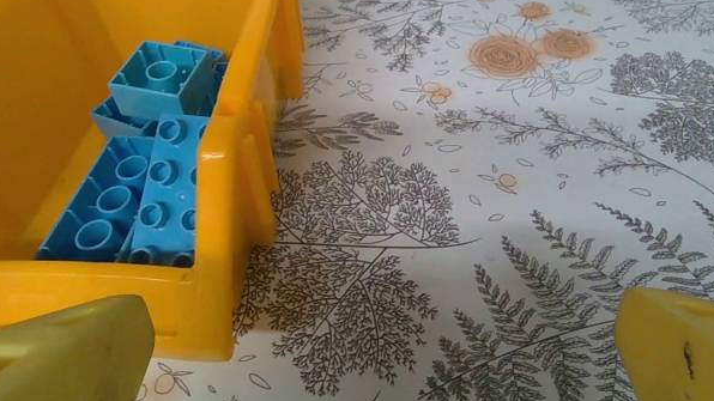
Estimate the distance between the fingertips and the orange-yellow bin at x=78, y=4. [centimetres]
Roughly 23.2 cm.
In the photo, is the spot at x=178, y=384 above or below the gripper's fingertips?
Below.
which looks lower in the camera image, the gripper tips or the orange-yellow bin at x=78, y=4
The gripper tips.
